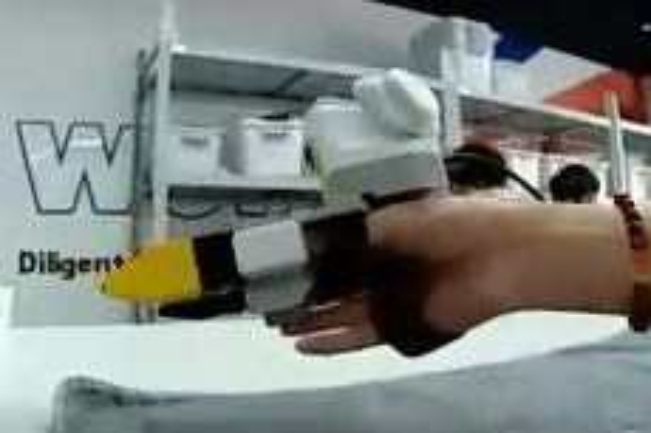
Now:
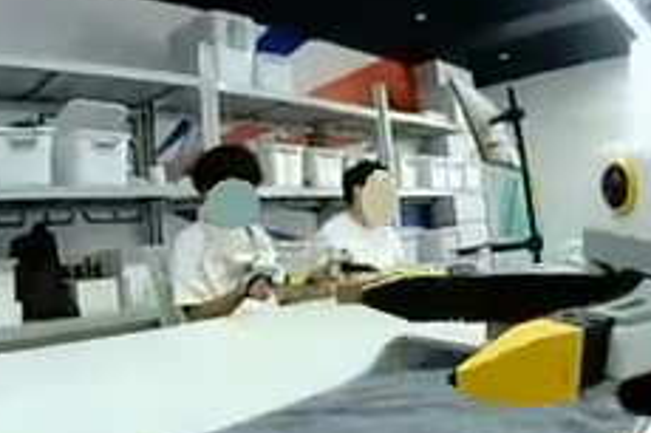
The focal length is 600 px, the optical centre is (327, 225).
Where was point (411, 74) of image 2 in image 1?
[640, 86]
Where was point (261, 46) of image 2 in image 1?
[498, 53]
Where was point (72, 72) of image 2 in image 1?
[317, 71]
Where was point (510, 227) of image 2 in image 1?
out of view
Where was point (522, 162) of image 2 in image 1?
out of view
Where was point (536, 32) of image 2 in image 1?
out of view
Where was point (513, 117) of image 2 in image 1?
out of view
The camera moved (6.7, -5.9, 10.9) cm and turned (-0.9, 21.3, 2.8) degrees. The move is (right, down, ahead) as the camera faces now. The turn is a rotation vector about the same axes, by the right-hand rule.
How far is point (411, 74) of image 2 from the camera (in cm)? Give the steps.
Same point in image 1: (640, 86)
Lens distortion: too large to triangulate
Estimated depth ≈ 514.0 cm
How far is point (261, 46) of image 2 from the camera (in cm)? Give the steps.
Same point in image 1: (498, 53)
Lens distortion: too large to triangulate
Estimated depth ≈ 410.5 cm
